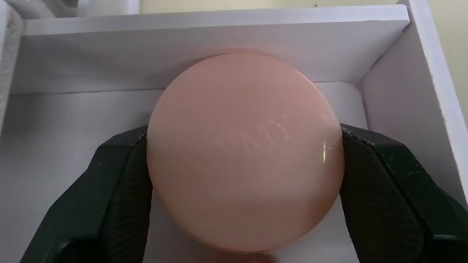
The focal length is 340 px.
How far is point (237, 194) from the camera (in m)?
0.083
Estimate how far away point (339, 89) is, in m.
0.116
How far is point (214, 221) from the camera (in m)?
0.082
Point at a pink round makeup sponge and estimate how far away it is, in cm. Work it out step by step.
Position in the image: (245, 158)
Opposite edges: (245, 53), (245, 251)
Size in the image = 251 − 53 = 198 px
True size ≈ 5.4 cm
Distance from the camera = focal length × true size ÷ size in the image = 340 × 5.4 ÷ 198 = 9.3 cm
